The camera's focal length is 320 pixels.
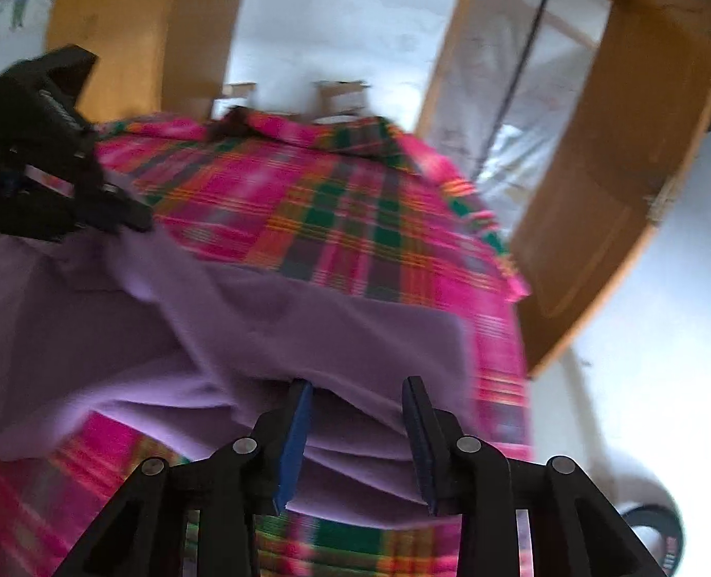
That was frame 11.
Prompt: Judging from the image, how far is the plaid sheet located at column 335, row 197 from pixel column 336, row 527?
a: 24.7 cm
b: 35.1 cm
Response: b: 35.1 cm

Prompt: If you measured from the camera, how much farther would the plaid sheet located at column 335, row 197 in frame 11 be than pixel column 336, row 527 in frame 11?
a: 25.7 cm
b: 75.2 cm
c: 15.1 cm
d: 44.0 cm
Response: a: 25.7 cm

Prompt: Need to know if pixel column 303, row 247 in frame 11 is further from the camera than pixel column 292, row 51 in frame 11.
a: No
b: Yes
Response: a: No

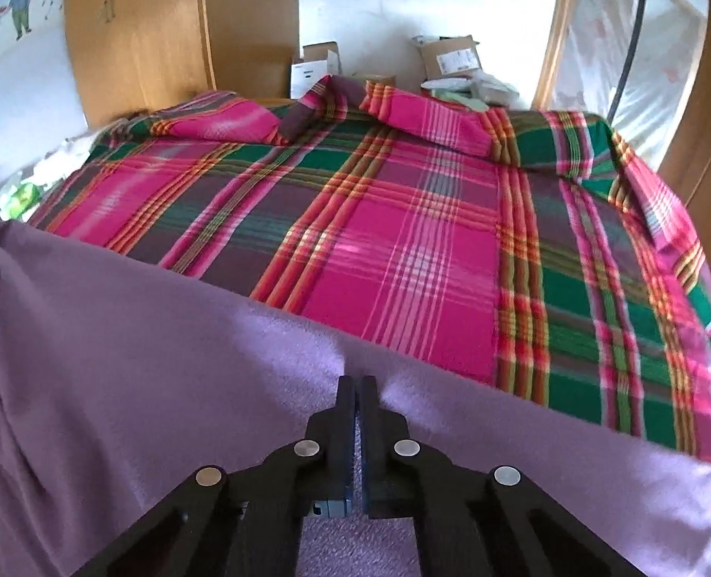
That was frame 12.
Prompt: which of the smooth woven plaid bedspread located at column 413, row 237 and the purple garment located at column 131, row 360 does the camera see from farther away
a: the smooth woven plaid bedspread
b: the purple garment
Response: a: the smooth woven plaid bedspread

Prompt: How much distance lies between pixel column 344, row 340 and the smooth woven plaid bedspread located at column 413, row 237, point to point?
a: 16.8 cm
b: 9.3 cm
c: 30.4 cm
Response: b: 9.3 cm

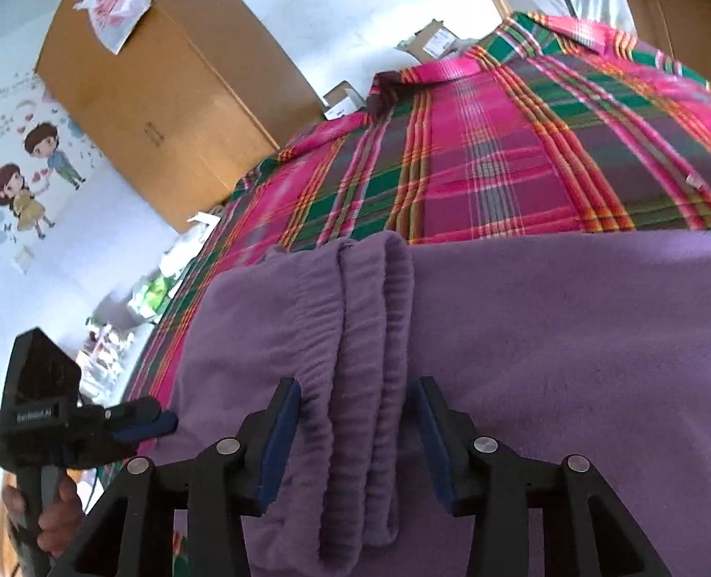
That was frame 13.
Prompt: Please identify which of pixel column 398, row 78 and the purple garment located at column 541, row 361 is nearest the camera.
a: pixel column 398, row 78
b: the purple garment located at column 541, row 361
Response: b: the purple garment located at column 541, row 361

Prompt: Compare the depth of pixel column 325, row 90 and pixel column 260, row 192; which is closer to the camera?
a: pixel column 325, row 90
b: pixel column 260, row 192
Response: b: pixel column 260, row 192

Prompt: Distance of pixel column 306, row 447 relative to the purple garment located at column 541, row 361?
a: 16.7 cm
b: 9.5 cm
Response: b: 9.5 cm

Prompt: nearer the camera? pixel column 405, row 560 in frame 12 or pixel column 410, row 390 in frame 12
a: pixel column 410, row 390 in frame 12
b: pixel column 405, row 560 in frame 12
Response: b: pixel column 405, row 560 in frame 12

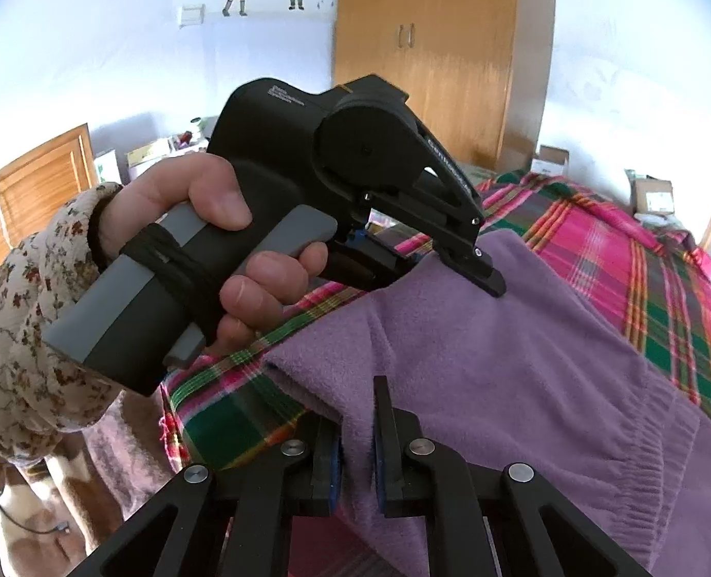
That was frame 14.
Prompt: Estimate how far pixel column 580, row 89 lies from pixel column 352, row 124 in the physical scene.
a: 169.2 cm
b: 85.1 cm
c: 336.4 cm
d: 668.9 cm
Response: a: 169.2 cm

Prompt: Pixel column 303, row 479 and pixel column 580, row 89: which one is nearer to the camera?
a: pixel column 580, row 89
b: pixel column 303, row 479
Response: b: pixel column 303, row 479

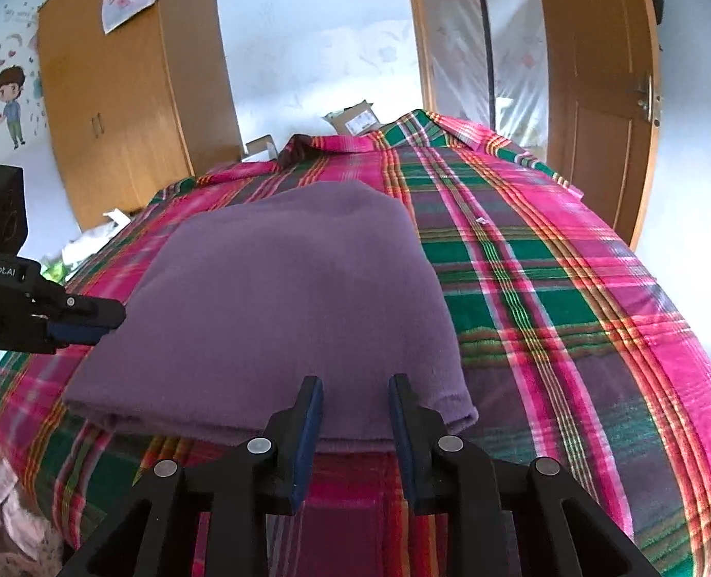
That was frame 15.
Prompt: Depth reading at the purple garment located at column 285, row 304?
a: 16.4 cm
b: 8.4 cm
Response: a: 16.4 cm

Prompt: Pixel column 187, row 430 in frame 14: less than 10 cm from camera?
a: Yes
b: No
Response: b: No

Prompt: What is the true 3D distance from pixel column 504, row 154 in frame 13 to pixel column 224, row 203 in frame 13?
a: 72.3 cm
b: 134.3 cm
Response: b: 134.3 cm

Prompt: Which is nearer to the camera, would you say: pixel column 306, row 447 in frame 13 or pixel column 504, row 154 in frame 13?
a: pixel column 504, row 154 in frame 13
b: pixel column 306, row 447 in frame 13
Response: b: pixel column 306, row 447 in frame 13

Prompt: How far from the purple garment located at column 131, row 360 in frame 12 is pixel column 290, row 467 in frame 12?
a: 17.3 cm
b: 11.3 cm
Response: b: 11.3 cm

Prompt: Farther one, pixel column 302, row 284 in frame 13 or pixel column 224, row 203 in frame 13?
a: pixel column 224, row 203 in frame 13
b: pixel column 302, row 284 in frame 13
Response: a: pixel column 224, row 203 in frame 13

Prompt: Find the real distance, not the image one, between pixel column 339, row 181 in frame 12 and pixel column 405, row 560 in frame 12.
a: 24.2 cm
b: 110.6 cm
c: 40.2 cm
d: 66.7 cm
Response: a: 24.2 cm

